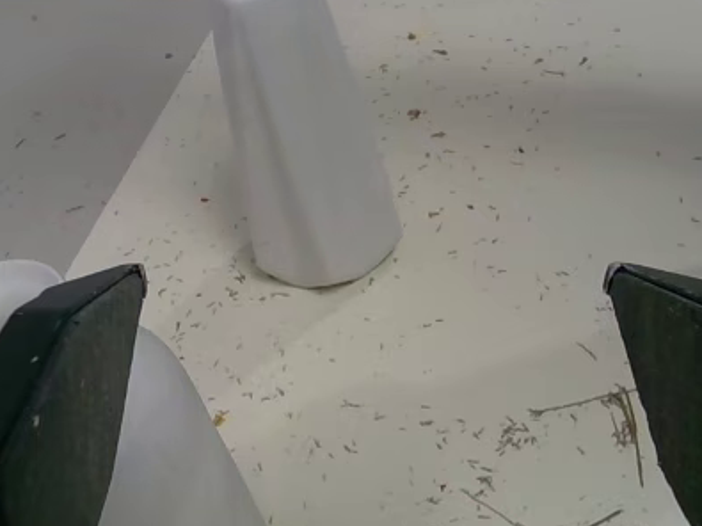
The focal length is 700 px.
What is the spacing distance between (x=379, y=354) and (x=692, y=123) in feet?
0.71

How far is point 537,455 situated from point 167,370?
13.9cm

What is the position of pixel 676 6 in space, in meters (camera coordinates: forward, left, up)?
(0.467, -0.215, 0.170)

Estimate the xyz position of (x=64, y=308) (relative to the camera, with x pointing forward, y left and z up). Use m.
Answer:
(0.081, 0.034, -0.005)

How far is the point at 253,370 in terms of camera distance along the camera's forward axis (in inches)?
11.93

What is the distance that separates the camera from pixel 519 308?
304 millimetres

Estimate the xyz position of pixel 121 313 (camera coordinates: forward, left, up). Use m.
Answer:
(0.095, 0.032, -0.007)

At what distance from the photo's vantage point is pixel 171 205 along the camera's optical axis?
0.40 metres

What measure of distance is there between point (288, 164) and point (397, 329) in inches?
3.37

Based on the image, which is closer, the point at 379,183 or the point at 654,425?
the point at 654,425

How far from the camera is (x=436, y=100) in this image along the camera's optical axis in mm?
436

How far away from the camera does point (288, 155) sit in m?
0.28

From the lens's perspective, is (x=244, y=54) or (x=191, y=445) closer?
(x=191, y=445)

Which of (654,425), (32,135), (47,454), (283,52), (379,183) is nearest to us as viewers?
(47,454)

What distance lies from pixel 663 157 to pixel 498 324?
13.8 cm

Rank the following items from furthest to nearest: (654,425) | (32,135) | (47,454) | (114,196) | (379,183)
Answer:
(32,135) → (114,196) → (379,183) → (654,425) → (47,454)

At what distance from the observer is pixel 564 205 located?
34.7 cm

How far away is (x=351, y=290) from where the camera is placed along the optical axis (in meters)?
0.33

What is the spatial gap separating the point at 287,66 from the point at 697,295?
0.20m

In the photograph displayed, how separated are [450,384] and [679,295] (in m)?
0.20

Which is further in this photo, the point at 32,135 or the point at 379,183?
the point at 32,135

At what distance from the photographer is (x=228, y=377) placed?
0.30m

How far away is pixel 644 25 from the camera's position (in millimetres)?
458
